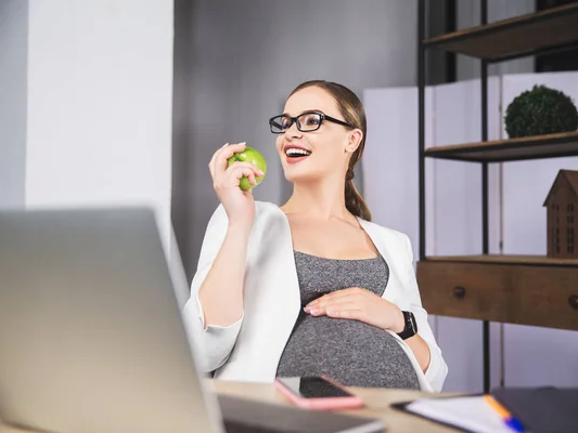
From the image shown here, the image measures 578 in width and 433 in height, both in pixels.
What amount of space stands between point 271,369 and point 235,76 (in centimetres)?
130

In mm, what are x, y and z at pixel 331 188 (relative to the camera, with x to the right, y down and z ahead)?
(98, -64, 1534)

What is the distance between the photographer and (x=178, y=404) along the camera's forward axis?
46cm

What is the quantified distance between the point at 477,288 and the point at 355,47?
1161 millimetres

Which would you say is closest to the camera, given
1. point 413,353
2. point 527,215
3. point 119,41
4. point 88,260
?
point 88,260

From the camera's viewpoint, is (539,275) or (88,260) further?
(539,275)

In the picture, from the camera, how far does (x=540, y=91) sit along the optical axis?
2.19 meters

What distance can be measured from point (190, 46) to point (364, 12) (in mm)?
873

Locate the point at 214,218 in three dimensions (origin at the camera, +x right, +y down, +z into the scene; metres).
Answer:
(-0.15, 0.00, 1.33)

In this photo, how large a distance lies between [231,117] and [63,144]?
66 cm

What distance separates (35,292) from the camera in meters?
0.50

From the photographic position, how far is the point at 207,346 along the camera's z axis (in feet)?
3.88

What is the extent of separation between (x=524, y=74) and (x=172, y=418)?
2.50 m

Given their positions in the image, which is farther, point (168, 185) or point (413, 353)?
point (168, 185)

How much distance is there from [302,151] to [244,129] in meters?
0.76

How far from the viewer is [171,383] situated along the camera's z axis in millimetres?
459

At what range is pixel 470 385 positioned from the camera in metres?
2.71

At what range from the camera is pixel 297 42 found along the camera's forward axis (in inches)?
94.0

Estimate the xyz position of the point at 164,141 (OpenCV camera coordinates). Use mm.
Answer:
(-376, -227, 2001)

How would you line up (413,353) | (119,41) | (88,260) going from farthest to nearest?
(119,41) > (413,353) > (88,260)

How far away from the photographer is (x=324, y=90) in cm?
150

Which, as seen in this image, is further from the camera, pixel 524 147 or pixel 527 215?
pixel 527 215

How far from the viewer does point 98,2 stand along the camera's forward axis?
1.81 m
